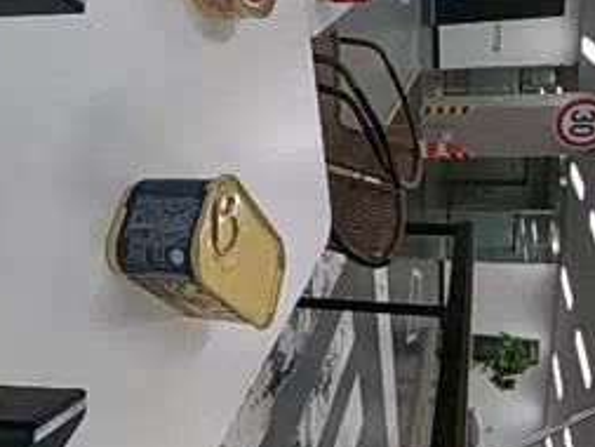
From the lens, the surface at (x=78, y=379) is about 0.228m away.
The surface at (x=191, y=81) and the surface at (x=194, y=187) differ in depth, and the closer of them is the surface at (x=194, y=187).
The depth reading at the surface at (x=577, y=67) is 7.360m.
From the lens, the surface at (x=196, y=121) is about 0.310m away.
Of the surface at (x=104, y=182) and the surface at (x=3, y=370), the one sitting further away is the surface at (x=104, y=182).
